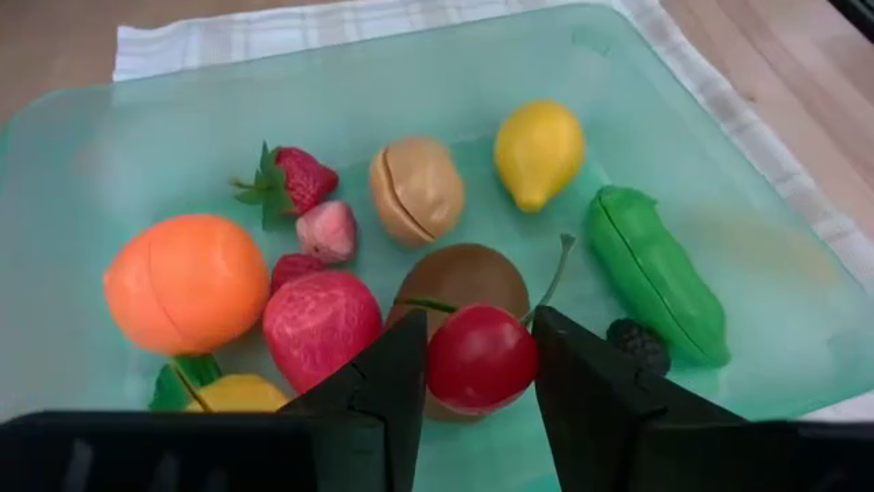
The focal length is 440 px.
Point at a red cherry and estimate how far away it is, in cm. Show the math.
Location: (481, 347)
Opposite edges: (440, 401), (519, 321)
Apparent span = sqrt((519 - 440)^2 + (401 - 321)^2) = 112 px
True span ≈ 2.4 cm
Distance = focal length * true span / apparent span = 440 * 2.4 / 112 = 9.4 cm
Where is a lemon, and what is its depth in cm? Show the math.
Location: (541, 141)
Opposite edges: (503, 182), (576, 116)
Apparent span = sqrt((576 - 503)^2 + (182 - 116)^2) = 98 px
True span ≈ 4.7 cm
Distance = focal length * true span / apparent span = 440 * 4.7 / 98 = 21.1 cm
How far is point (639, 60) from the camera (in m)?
0.199
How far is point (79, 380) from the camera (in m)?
0.151
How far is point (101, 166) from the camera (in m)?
0.181
